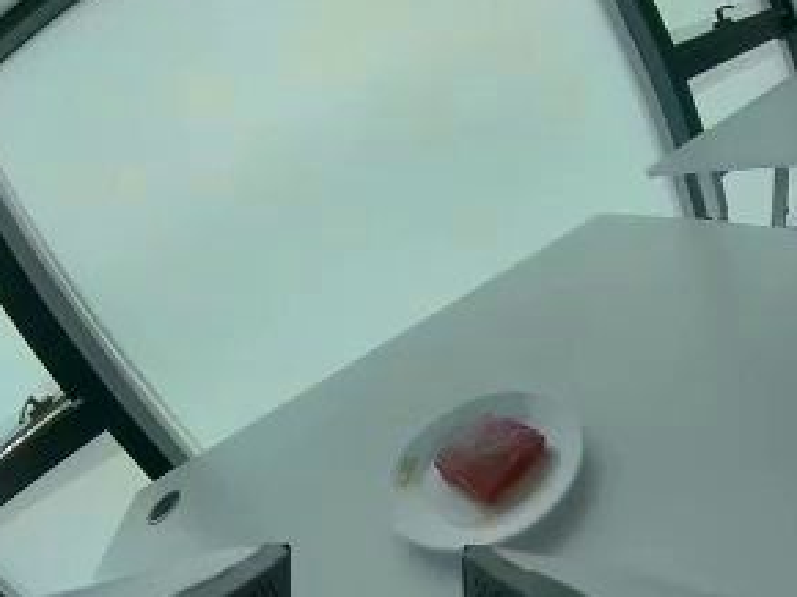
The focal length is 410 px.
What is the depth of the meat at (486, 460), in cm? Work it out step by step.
Real span: about 6.6 cm
Opposite edges: (454, 489), (530, 424)
Span in the image = sqrt((530 - 454)^2 + (489 - 424)^2) = 100 px
Distance = focal length * real span / span in the image = 410 * 6.6 / 100 = 27.1 cm
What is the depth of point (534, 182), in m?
0.94
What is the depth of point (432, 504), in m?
0.28
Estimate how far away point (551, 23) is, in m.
0.84
